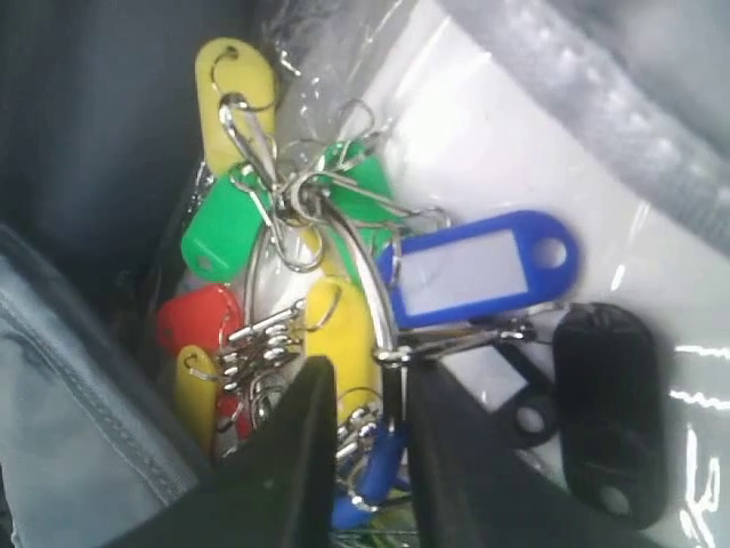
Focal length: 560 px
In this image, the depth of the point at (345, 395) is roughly 14.5 centimetres.
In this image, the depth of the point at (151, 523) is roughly 6.4 centimetres.
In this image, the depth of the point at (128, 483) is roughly 16.0 centimetres.
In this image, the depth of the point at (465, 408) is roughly 9.4 centimetres.
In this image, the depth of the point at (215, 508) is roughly 6.7 centimetres.
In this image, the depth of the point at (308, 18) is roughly 16.7 centimetres.
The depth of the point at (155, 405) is 16.9 centimetres.
